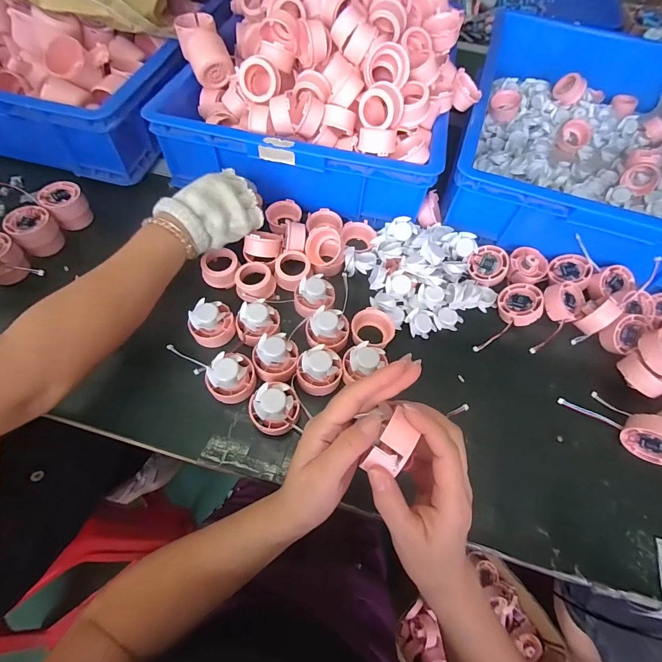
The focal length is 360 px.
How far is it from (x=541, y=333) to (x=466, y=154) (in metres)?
0.263

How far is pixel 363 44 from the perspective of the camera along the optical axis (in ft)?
1.585

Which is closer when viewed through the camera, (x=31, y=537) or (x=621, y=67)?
(x=31, y=537)

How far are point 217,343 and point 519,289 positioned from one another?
1.330 ft

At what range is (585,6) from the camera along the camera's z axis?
3.159ft

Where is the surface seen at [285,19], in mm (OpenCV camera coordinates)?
(-62, -421, 483)

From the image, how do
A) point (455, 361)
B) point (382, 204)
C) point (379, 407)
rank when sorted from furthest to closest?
point (382, 204), point (455, 361), point (379, 407)

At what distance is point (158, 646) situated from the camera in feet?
0.937

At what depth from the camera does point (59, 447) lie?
490 mm

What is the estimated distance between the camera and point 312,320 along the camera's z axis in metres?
0.438

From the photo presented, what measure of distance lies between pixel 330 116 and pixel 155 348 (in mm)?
411

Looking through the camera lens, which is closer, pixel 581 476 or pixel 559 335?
pixel 581 476

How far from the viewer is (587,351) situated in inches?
18.78

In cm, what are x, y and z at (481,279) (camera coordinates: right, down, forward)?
(21.3, -7.3, 51.2)

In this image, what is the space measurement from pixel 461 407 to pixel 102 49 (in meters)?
0.702

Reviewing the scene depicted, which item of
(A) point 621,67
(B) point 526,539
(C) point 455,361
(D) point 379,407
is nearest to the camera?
(D) point 379,407

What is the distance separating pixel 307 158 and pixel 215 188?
0.128m

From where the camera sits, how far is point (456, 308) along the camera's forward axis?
1.601 feet

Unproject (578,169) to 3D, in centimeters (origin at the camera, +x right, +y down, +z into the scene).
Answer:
(45.1, -29.5, 65.7)

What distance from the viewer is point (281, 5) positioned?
0.486 m

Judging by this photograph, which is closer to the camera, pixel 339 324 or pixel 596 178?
pixel 339 324

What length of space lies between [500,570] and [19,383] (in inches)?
35.18

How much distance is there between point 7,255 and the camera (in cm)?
44.1
